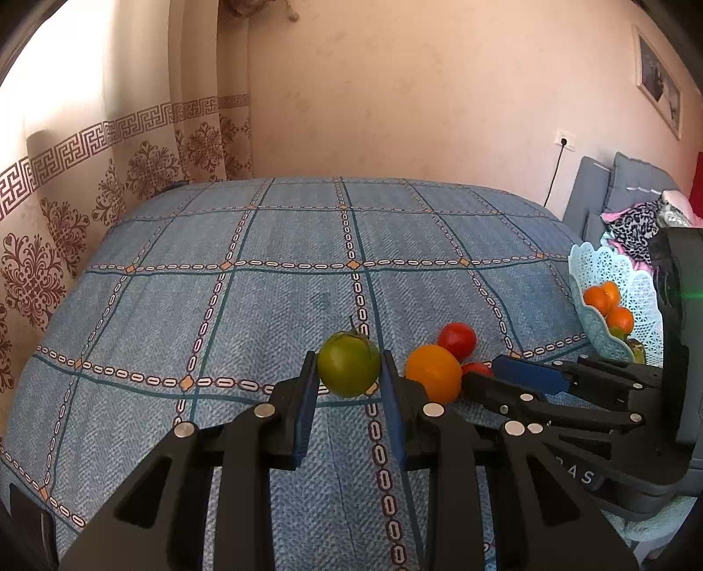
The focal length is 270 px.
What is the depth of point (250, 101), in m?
0.826
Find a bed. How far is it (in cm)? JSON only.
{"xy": [246, 308], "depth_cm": 20.9}
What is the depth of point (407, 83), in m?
0.817
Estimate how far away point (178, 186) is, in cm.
45.6
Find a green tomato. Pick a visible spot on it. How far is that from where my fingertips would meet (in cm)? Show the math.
Where the fingertips would meet: at (348, 360), depth: about 13.1 cm
Green tomato: at (348, 370), depth: about 10.6 cm
Forward = object depth - fingertip depth = 10.6 - 13.1 = -2.5 cm
Right of the fingertips: about 0.0 cm
Down from the fingertips: about -0.2 cm
Total distance = sqrt(forward^2 + right^2 + down^2) = sqrt((-2.5)^2 + 0.0^2 + (-0.2)^2) = 2.5 cm
